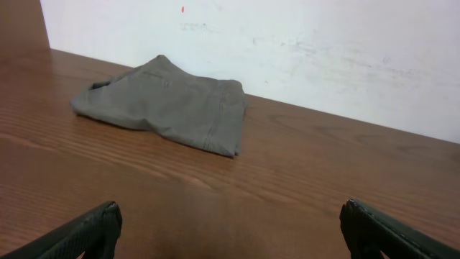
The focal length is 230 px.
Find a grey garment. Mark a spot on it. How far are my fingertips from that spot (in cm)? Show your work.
Where the fingertips would meet: pixel (229, 212), depth ≈ 9.5 cm
Grey garment: pixel (160, 100), depth ≈ 41.0 cm
Ahead = object depth - fingertip depth = 41.0 - 9.5 = 31.5 cm
Right of the fingertips ≈ -12.4 cm
Down from the fingertips ≈ -8.6 cm
Straight-line distance = sqrt(ahead^2 + right^2 + down^2) = sqrt(31.5^2 + (-12.4)^2 + (-8.6)^2) = 34.9 cm
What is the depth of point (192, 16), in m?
0.514
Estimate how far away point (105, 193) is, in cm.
27.9
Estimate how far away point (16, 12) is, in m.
0.510
